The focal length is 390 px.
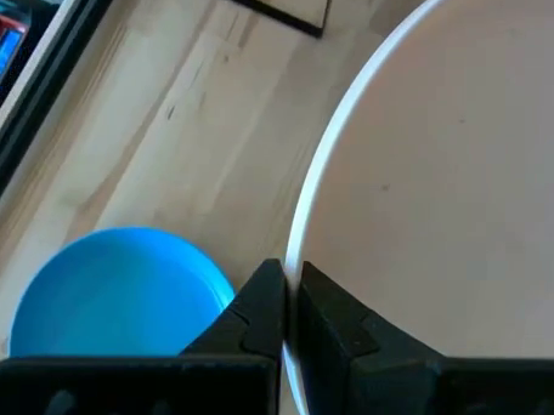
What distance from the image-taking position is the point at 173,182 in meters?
0.359

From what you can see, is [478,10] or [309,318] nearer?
[309,318]

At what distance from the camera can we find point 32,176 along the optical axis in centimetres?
35.6

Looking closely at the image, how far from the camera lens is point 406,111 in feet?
0.377

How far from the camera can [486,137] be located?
130 millimetres

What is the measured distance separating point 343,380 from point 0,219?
394 mm

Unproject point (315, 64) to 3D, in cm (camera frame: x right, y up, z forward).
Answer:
(3.6, 13.5, 37.5)

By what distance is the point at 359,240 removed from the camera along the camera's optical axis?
0.394 ft

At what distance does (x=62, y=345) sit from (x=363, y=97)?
0.338 m

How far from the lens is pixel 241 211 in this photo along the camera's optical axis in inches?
14.04

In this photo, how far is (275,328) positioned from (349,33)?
370mm

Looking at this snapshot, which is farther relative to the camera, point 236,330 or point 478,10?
point 478,10

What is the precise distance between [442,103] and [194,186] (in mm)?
270

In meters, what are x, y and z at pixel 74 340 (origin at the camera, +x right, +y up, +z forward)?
(-0.176, -0.116, 0.330)

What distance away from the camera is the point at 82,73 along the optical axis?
0.369m

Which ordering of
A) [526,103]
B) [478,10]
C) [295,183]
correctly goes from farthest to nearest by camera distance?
1. [295,183]
2. [526,103]
3. [478,10]

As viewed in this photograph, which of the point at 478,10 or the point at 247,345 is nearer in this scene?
the point at 247,345

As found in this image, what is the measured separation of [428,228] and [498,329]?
52 millimetres

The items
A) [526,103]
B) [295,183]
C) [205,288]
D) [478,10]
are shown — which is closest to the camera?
[478,10]

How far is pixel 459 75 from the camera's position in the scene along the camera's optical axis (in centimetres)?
11.8

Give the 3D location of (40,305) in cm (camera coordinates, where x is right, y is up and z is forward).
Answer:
(-20.0, -8.3, 32.0)

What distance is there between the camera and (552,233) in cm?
14.8

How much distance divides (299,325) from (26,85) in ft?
1.244
